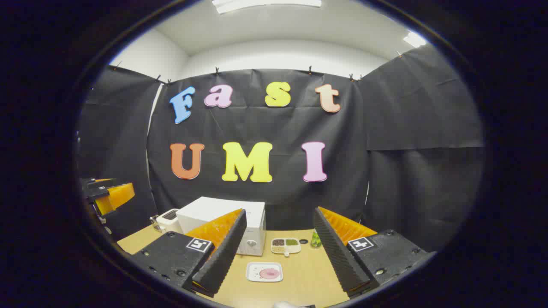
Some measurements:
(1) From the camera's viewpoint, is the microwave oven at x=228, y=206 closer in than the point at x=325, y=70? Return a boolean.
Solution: True
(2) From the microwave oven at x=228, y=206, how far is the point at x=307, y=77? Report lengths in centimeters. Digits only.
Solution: 119.7
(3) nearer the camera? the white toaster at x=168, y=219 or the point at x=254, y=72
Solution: white toaster at x=168, y=219
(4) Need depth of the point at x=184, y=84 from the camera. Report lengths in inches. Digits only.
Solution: 32.8
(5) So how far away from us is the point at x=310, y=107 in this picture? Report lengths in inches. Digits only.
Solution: 36.4
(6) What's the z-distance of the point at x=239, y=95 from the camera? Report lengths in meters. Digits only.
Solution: 0.927
